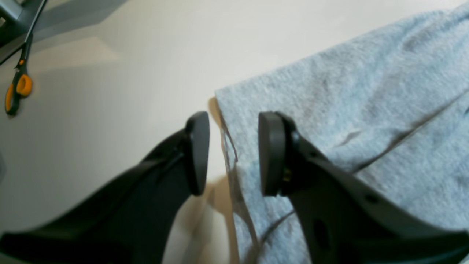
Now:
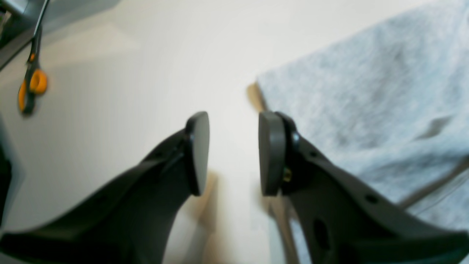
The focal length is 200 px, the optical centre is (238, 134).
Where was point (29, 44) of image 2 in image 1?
[19, 50]
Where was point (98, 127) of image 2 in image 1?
[78, 130]
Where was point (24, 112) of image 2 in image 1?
[9, 113]
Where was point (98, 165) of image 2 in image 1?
[74, 165]
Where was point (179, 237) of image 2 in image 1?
hidden
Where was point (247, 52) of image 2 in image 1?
[211, 71]
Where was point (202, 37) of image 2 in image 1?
[176, 55]
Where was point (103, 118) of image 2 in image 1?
[83, 122]
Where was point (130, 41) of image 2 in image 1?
[114, 54]
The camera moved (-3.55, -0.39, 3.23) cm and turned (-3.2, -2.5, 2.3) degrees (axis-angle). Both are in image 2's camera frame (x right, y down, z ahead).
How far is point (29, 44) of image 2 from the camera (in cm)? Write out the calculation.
Same point in image 1: (19, 50)
Lens distortion: too large to triangulate
Depth ≈ 41.8 cm
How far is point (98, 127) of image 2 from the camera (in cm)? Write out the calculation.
Same point in image 1: (78, 130)
Lens distortion: small
With the camera's turn undone = (78, 130) rotated by (3.2, 2.5, -2.3) degrees = (91, 125)
Shift in x = 91 − 98 = -7 px, too small to triangulate
Depth ≈ 28.6 cm
